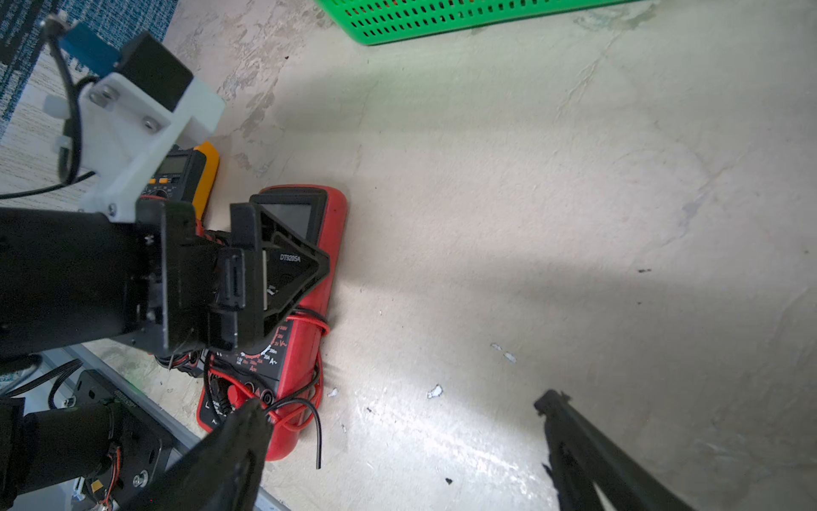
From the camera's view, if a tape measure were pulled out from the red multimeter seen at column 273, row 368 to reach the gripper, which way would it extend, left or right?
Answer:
Right.
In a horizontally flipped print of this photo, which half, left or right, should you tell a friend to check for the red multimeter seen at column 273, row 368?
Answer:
Right.
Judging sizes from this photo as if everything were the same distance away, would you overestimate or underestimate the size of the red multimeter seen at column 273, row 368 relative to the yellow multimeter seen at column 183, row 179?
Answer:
Overestimate.
